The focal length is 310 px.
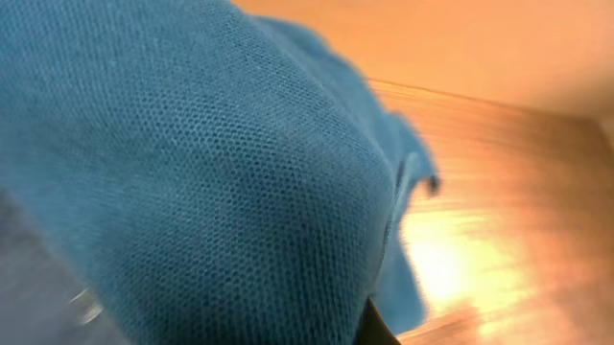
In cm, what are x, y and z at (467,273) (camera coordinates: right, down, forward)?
(23.9, 15.0, 46.2)

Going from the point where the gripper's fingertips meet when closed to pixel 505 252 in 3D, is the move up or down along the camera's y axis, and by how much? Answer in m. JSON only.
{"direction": "down", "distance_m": 0.099}

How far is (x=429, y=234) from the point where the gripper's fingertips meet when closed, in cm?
40.6

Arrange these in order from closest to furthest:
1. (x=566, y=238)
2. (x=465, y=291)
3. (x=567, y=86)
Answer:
(x=465, y=291) → (x=566, y=238) → (x=567, y=86)

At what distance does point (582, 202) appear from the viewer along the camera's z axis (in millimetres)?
692

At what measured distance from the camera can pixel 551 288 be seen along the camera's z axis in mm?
536

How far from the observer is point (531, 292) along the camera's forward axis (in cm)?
51.2

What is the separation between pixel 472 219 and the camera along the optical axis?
0.508 meters

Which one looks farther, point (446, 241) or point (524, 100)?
point (524, 100)

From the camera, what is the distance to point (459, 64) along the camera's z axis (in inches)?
20.51

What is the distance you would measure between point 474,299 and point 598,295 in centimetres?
34.7

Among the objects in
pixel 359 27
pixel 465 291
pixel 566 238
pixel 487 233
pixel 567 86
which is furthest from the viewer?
pixel 567 86

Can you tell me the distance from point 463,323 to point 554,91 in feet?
1.840

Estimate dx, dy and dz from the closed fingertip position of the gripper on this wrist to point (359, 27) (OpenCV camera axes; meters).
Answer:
(0.069, -0.226, 0.312)

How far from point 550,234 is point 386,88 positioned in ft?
1.408

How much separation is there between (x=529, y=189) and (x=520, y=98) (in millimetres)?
207

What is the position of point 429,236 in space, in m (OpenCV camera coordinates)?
(0.178, 0.092, 0.454)

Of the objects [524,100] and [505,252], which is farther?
[524,100]

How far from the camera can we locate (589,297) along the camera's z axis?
1.895ft

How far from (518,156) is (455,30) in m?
0.345

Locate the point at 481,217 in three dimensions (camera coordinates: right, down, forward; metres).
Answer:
(0.292, 0.074, 0.521)

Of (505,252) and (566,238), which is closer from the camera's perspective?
(505,252)

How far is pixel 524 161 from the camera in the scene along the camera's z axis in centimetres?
64.1

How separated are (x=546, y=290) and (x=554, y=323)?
1.98 inches

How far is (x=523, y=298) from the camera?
497 mm

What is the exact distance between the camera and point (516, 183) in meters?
0.601
